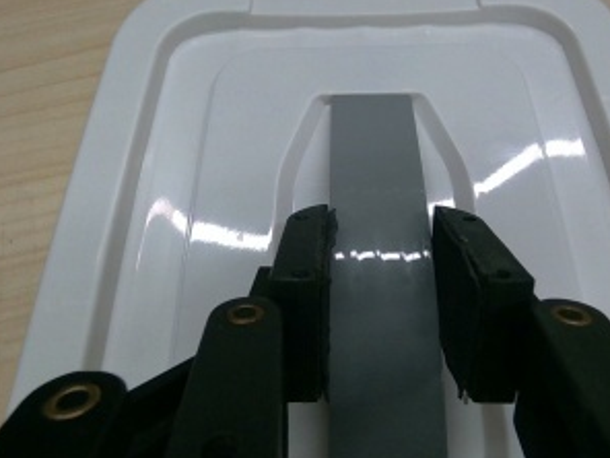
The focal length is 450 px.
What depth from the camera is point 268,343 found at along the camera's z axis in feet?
0.206

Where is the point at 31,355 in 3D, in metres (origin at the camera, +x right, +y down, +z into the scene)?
(-0.071, 0.033, 0.123)

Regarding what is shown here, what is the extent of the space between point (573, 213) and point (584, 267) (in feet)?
0.054

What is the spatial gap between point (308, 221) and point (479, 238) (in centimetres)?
3.4

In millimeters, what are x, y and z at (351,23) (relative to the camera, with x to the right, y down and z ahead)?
(17, -73, 157)

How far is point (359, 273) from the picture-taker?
9.3 cm

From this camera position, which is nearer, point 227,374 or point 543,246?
point 227,374

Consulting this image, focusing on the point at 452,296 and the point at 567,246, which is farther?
the point at 567,246

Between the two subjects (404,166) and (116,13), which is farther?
(116,13)

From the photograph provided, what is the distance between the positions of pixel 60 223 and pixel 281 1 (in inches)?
4.15

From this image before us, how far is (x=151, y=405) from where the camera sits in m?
0.065

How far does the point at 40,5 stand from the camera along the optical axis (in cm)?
18.4

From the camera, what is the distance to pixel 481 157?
0.135 meters

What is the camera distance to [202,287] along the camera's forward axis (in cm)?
13.0

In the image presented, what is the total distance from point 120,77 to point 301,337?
12.3 centimetres

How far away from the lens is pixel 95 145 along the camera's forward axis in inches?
5.80

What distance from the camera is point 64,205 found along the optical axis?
13.9 cm
